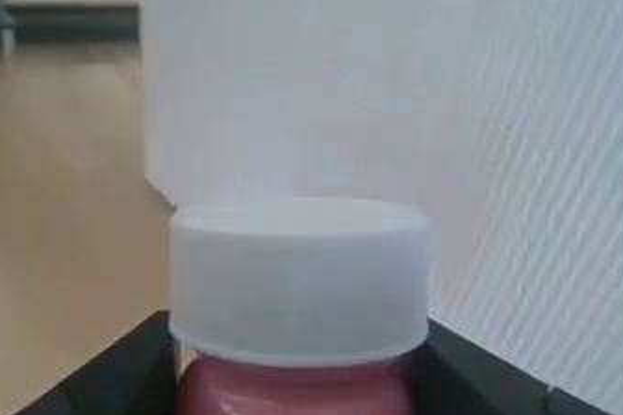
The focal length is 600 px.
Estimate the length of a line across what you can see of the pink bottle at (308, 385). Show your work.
Physical size ≈ 3.1 cm
Opposite edges: (180, 385), (403, 385)
Size in the image = 403 − 180 = 223 px
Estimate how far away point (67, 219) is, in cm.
31.0
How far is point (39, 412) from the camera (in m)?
0.067
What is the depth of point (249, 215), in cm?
8.6
